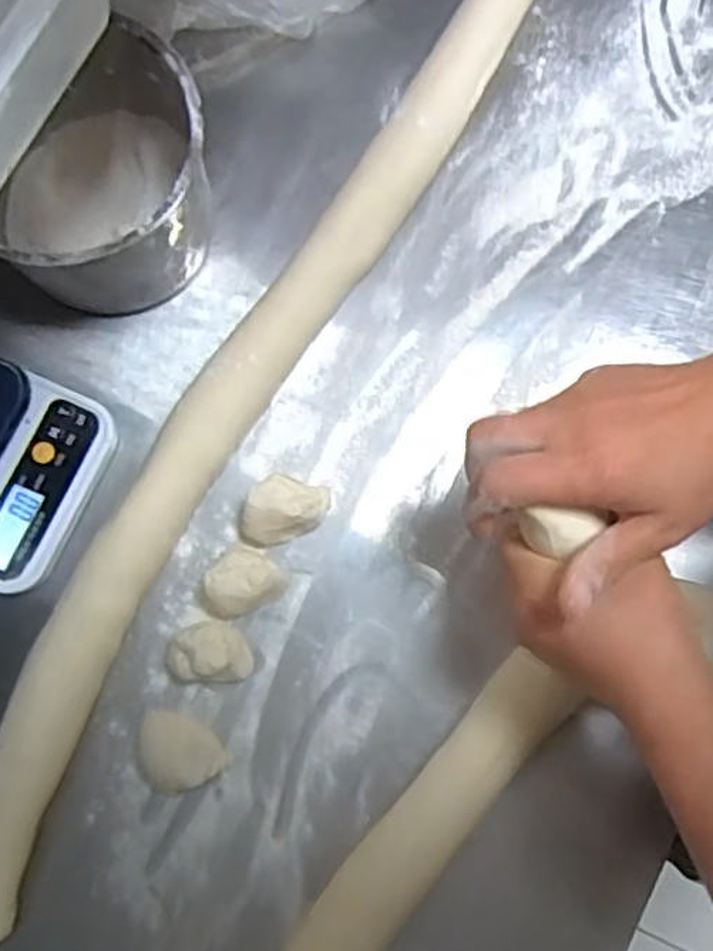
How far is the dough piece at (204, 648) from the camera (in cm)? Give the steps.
Edges: (166, 654), (253, 654)
Real span ≈ 5.4 cm
Apparent span = 253 - 166 = 87 px
Focal length ≈ 800 px
Distance = focal length * real span / apparent span = 800 * 5.4 / 87 = 49.7 cm
